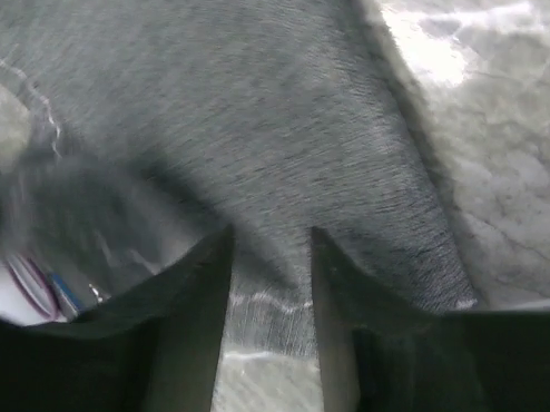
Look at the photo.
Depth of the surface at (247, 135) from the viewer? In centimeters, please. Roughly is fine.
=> ~17 centimeters.
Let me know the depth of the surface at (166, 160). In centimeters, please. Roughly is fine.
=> ~22 centimeters.
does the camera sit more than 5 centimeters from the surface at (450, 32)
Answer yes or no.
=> Yes.
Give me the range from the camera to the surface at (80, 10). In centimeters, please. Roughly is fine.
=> ~21 centimeters.
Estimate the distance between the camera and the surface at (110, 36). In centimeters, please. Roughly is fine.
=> ~21 centimeters.
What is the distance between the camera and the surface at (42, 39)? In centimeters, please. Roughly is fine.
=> ~24 centimeters.
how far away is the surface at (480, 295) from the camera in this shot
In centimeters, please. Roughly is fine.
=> ~14 centimeters.
